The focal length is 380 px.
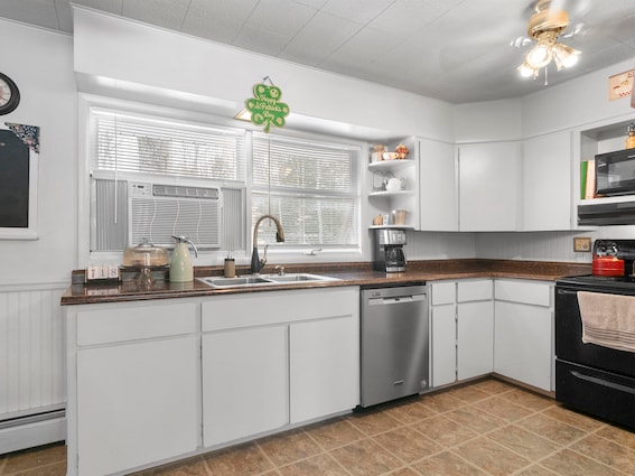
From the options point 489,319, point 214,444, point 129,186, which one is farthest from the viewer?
point 489,319

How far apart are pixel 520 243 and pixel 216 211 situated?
2.84 meters

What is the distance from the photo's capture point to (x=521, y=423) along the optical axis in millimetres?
2515

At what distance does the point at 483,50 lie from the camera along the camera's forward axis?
2.65m

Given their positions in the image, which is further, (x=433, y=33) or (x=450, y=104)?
(x=450, y=104)

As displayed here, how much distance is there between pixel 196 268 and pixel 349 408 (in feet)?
4.65

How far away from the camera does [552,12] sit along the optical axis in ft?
6.88

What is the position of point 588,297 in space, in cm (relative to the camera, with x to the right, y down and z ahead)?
(176, 39, 255)

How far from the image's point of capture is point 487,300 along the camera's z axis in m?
3.27

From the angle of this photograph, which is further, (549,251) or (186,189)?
(549,251)

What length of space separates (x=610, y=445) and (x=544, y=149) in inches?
87.7

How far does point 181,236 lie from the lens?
255cm

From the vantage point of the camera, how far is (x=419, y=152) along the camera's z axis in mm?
3381

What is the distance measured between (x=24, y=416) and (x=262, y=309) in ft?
4.98

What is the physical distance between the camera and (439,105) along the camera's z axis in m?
3.55

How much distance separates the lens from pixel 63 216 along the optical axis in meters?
2.31

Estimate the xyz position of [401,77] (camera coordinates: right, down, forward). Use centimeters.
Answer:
(66, -127, 307)

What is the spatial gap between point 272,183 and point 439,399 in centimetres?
210

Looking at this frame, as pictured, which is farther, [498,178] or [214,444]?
[498,178]

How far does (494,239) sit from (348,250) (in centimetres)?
160

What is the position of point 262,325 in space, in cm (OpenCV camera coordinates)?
(-32, 51, 224)

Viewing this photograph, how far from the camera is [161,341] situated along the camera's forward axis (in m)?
1.96

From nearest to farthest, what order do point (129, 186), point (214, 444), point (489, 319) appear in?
point (214, 444) → point (129, 186) → point (489, 319)
